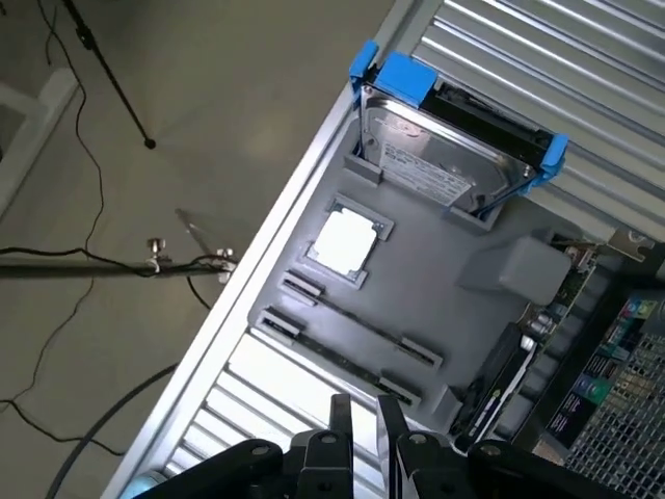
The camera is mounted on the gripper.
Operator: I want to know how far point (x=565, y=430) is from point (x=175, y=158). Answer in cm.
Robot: roughly 127.6cm
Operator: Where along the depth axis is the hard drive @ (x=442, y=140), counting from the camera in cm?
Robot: roughly 21.2cm
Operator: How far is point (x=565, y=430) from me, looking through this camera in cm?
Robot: roughly 29.9cm
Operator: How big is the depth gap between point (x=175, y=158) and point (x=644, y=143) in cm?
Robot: roughly 95.2cm
